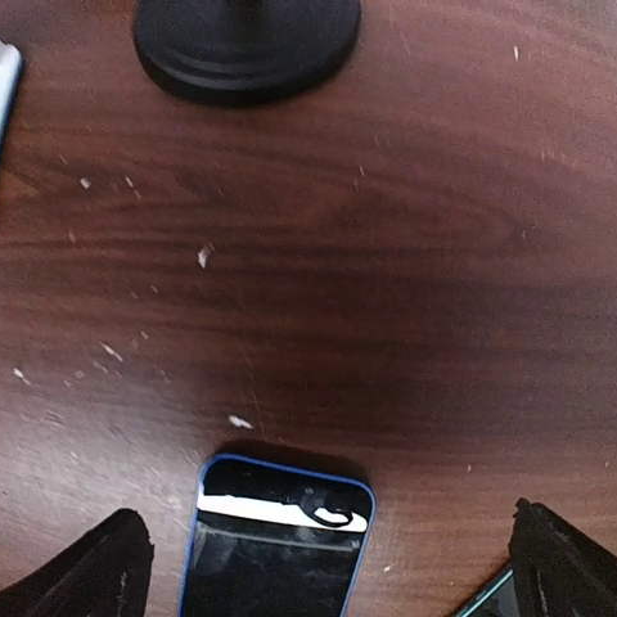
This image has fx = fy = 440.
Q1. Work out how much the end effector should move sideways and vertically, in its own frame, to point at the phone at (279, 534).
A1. 0.020 m to the left, then 0.061 m down.

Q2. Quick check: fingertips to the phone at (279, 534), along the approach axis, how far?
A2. Approx. 0.046 m.

